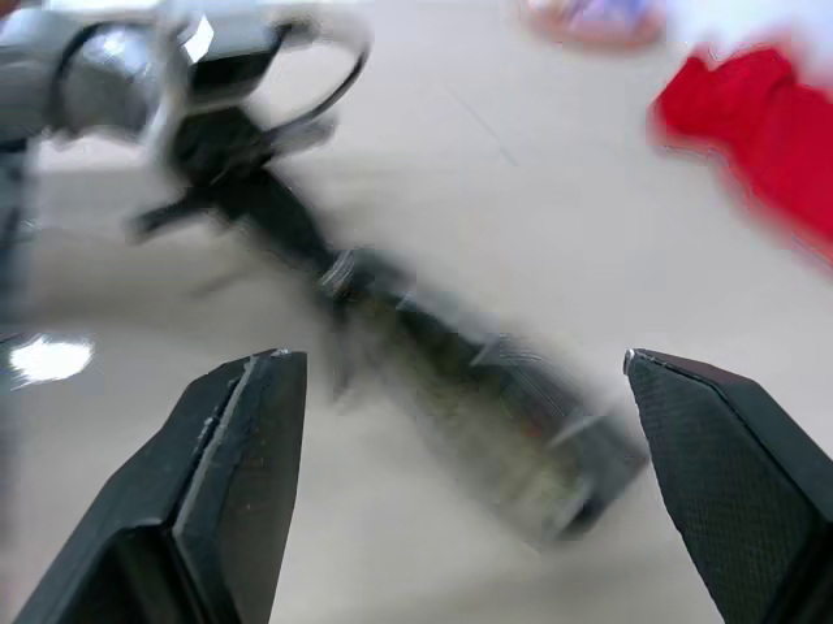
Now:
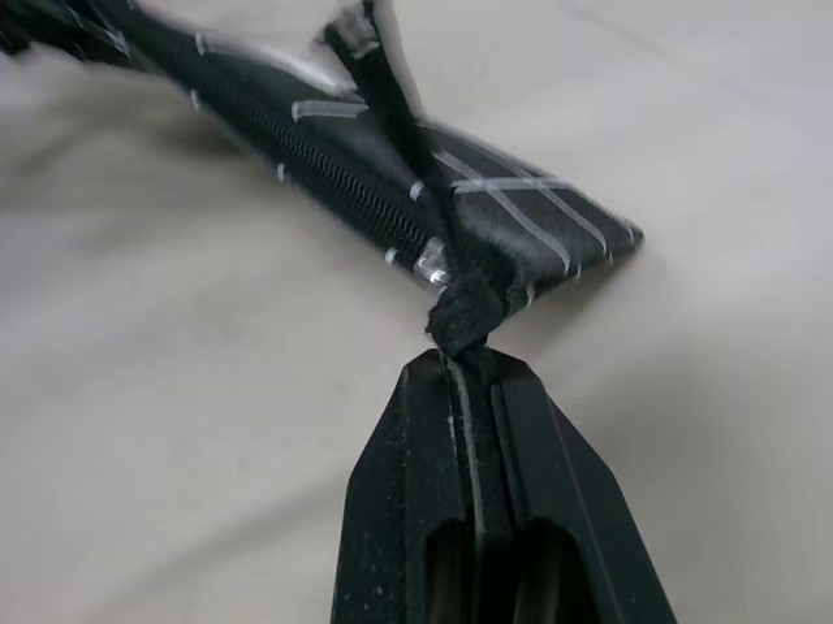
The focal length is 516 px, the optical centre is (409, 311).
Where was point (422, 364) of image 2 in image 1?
on the gripper
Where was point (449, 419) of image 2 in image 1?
on the gripper
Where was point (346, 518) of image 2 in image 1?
on the gripper
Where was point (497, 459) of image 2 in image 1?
on the gripper
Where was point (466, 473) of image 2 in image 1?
on the gripper
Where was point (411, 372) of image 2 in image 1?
on the gripper
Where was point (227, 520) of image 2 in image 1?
out of view
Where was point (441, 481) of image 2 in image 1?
on the gripper
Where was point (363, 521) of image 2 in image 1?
on the gripper
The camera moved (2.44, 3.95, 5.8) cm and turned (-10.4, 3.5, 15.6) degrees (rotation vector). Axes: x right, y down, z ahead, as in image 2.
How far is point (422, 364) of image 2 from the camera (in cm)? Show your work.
Match in image 1: it moves with the camera, so can't triangulate
Estimated depth: about 7.9 cm
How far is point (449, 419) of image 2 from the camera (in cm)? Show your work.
Match in image 1: it moves with the camera, so can't triangulate
Estimated depth: about 6.8 cm
